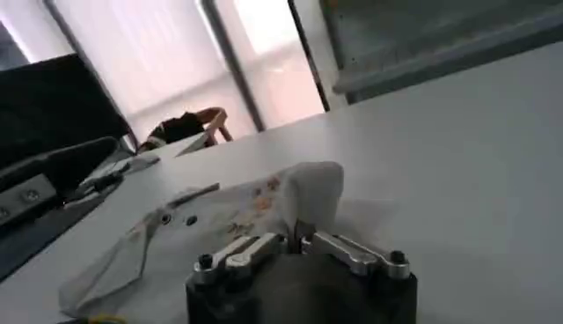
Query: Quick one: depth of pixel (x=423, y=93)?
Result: 48.6 cm
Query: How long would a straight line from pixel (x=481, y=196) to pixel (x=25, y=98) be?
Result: 119.0 cm
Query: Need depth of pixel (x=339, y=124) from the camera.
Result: 51.5 cm
